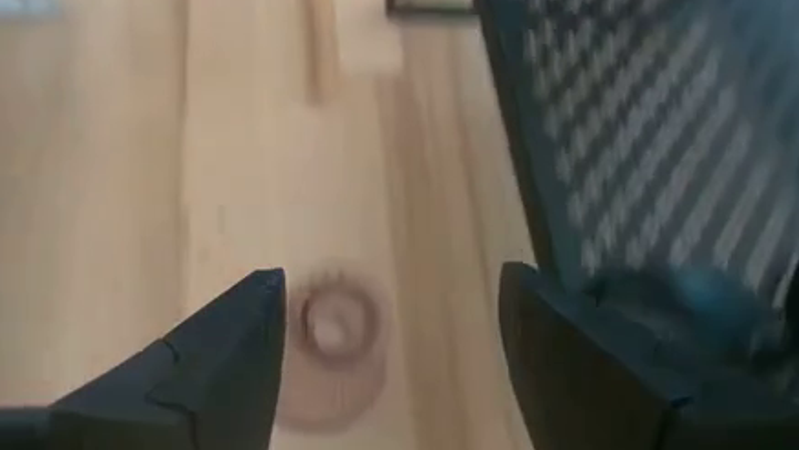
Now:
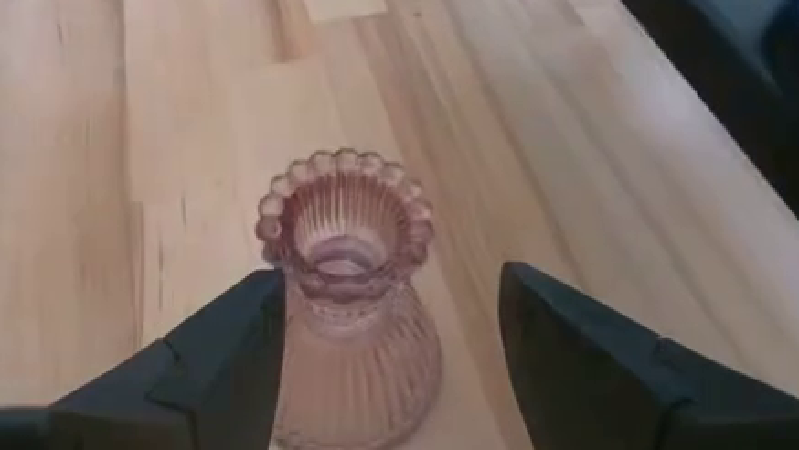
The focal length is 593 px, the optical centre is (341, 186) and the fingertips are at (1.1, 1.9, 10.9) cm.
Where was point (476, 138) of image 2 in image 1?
[447, 203]
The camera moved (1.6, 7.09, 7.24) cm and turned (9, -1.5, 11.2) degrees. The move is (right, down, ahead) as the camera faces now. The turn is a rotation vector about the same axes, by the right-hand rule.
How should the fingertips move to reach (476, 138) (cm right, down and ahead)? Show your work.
Match in image 1: (447, 203)
Lens distortion: small
Corrected for the turn = (447, 203) rotated by (-9, 1.5, -11.2) degrees = (475, 274)
Disparity in y = 274 − 138 = 136 px
Pixels from centre = 274 − 186 = 88 px
Depth = (focal length × move down − pixels from centre × move ahead) / disparity = (593 × 7.09 − 88 × 7.24) / 136 = (4204.37 − 637.12) / 136 = 3567.25 / 136 = 26.2 cm
Right of the camera = (x − centre x) × depth / focal length = (476 − 341) × 26.2 / 593 = 6.0 cm
Down from the camera = (y − centre y) × depth / focal length = (138 − 186) × 26.2 / 593 = -2.1 cm
Offset = (right, down, depth) − fingertips = (6.0, -2.1, 26.2) − (1.1, 1.9, 10.9) = (4.9, -4.0, 15.3) cm
Between the fingers? no
